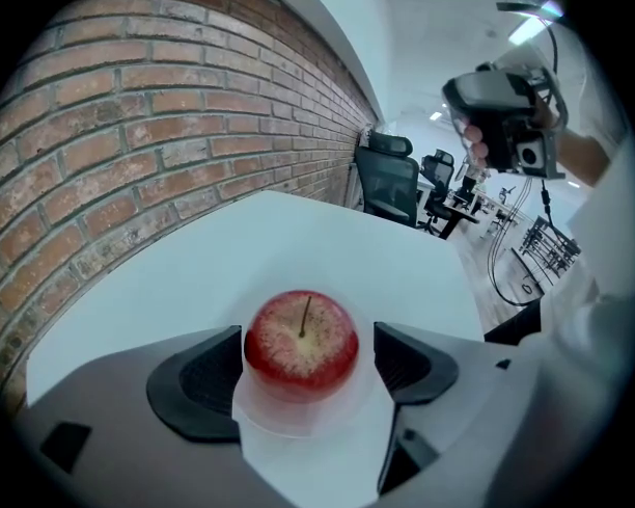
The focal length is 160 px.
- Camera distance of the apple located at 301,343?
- roughly 2.4 in
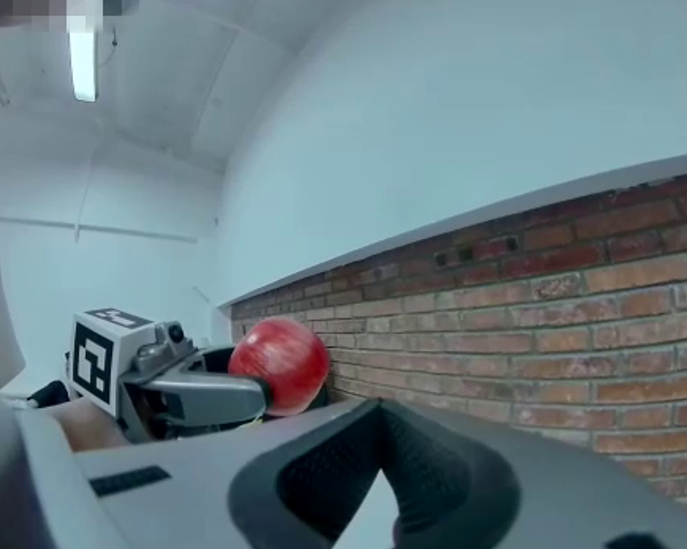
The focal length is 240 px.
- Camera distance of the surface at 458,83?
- roughly 17.8 in
